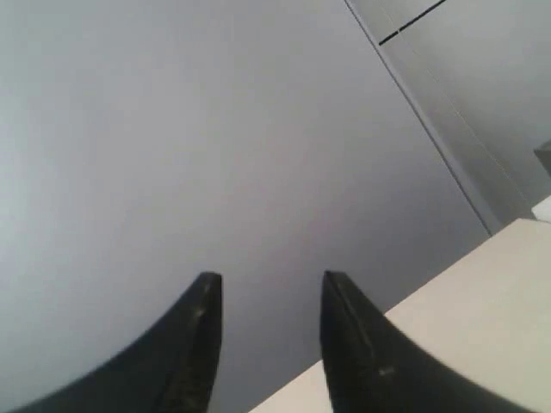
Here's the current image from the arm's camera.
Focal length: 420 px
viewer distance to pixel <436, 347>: 21in
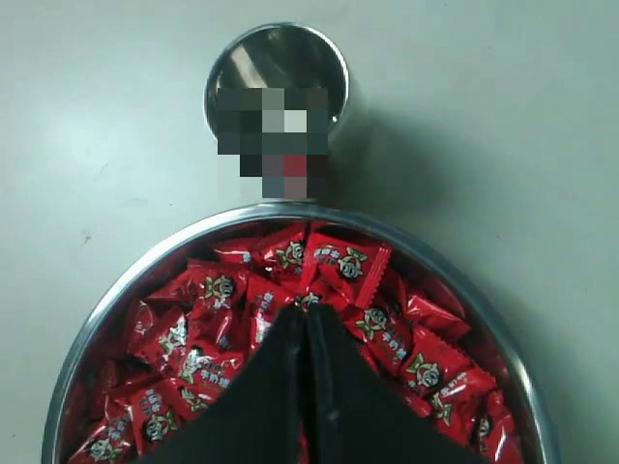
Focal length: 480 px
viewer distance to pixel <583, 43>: 10in
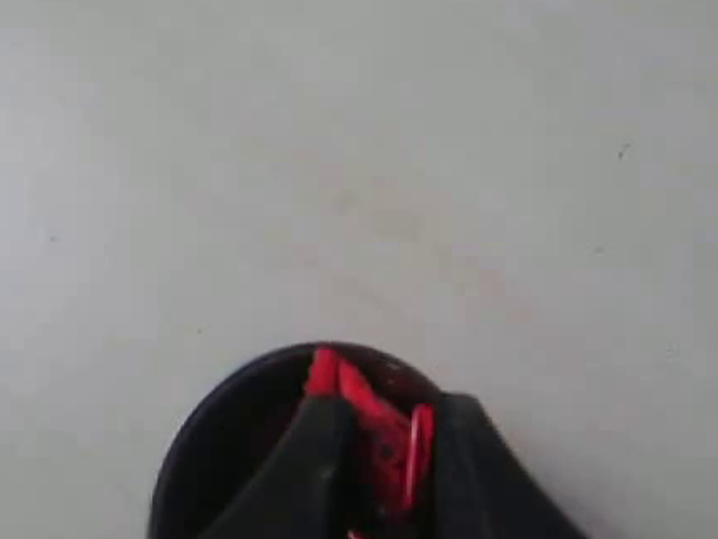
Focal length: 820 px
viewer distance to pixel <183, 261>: 10in
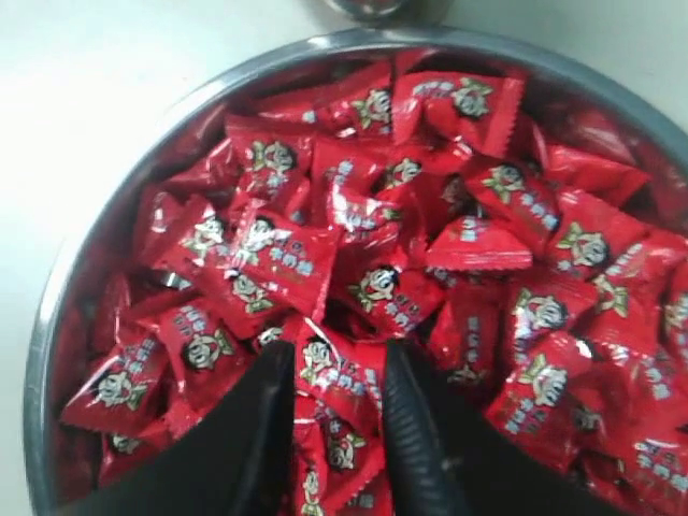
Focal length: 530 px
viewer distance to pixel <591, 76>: 7in
